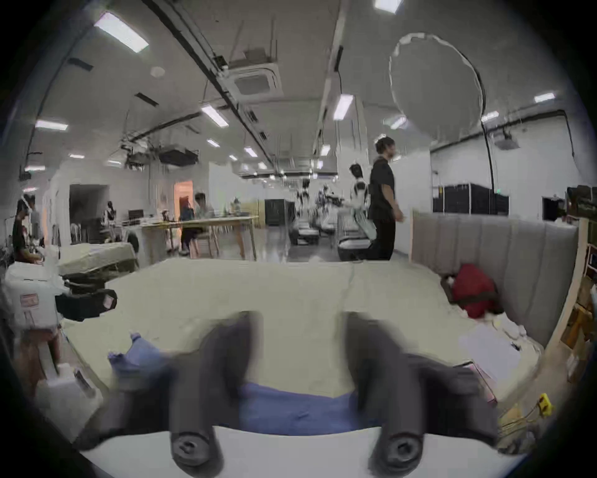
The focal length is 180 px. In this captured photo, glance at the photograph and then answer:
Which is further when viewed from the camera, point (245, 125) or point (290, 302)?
point (245, 125)

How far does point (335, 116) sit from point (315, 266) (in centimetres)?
458.1

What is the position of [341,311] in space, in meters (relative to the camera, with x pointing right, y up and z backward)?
(0.153, -0.258, -0.588)

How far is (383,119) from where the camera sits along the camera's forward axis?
5.870 meters

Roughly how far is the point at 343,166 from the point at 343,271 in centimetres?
553.2

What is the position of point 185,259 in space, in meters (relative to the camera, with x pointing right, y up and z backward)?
(-0.947, -0.169, -1.275)

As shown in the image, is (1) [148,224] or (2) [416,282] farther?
(1) [148,224]

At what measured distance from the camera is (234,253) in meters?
3.528

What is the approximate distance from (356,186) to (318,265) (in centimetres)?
174.2

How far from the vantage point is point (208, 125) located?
246.54 inches

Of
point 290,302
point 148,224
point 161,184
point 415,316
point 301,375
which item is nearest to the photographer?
point 301,375

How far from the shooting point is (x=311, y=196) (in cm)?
392.6

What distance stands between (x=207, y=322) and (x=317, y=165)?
8.888 m

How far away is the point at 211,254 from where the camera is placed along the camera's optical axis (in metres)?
3.103

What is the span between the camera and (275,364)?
35.0cm

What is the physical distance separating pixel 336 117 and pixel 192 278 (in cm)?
499.0

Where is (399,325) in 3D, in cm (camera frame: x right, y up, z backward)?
(31.8, -27.4, -45.8)

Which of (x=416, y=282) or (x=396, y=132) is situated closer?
(x=416, y=282)

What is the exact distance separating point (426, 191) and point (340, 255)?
1.700 meters

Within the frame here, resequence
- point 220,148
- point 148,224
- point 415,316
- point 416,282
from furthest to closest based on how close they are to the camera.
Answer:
point 220,148 → point 148,224 → point 416,282 → point 415,316

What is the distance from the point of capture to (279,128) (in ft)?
24.198

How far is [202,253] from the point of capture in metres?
3.475

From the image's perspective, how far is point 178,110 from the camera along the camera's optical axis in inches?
166.55
